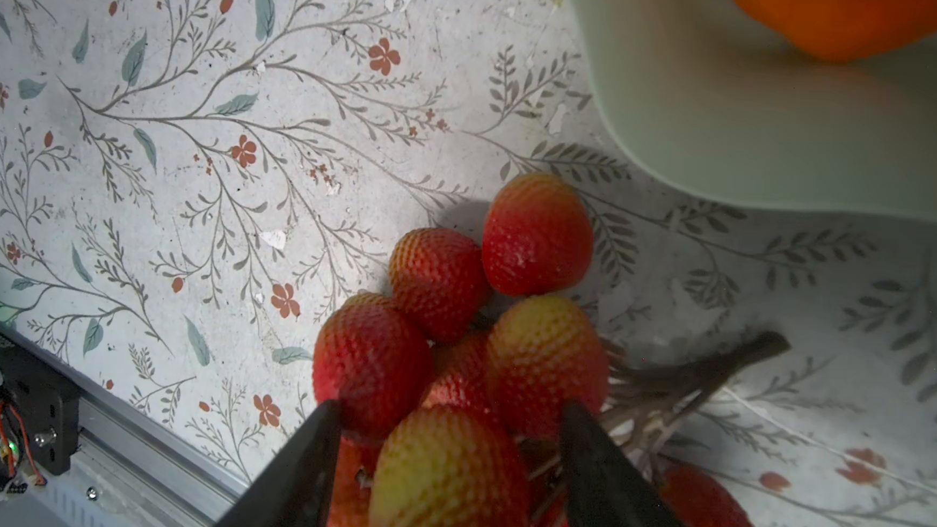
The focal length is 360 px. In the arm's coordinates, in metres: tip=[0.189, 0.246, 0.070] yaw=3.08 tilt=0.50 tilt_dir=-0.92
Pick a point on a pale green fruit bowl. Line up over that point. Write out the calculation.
Pale green fruit bowl: pixel (761, 127)
Spot straight below the gripper: (447, 420)
Offset right in the image ≈ 0.066 m
Offset up in the image ≈ 0.069 m
Image right, in the arm's axes = (cos(yaw), sin(yaw)) = (cos(3.08), sin(3.08)) = (-0.998, 0.062)
Image up, in the arm's axes = (-sin(yaw), cos(yaw)) = (-0.062, -0.998)
Move = offset right × image right + offset up × image up = 0.066 × (-0.998, 0.062) + 0.069 × (-0.062, -0.998) = (-0.070, -0.065) m
New position = tip + move = (0.189, 0.246) + (-0.070, -0.065) = (0.119, 0.181) m
Distance to move = √((-0.070)² + (-0.065)²) = 0.096 m
Already lined up (within 0.02 m)? 0.096 ≥ 0.02, so no
